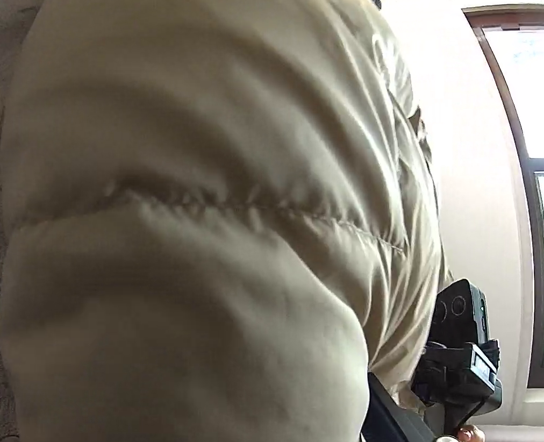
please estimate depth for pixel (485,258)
~777 millimeters

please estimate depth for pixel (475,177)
~818 millimeters

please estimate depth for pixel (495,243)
~765 millimeters

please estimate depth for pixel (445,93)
~899 millimeters

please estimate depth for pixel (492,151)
~807 millimeters

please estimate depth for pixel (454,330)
~251 millimeters

